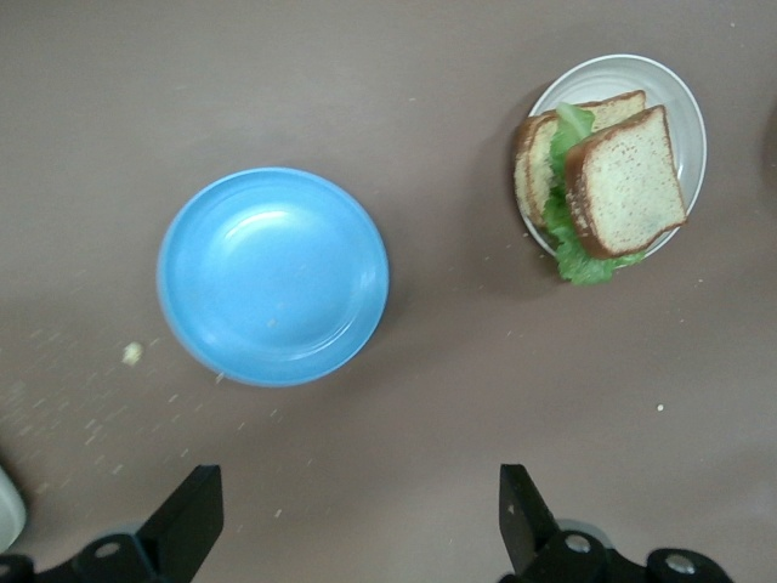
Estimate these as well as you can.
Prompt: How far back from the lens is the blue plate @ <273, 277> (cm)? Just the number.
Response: 43.5

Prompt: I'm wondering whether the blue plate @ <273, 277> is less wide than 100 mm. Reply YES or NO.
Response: NO

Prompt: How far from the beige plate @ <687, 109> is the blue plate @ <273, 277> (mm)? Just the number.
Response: 426

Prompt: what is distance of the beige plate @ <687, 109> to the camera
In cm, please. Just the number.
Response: 44.9

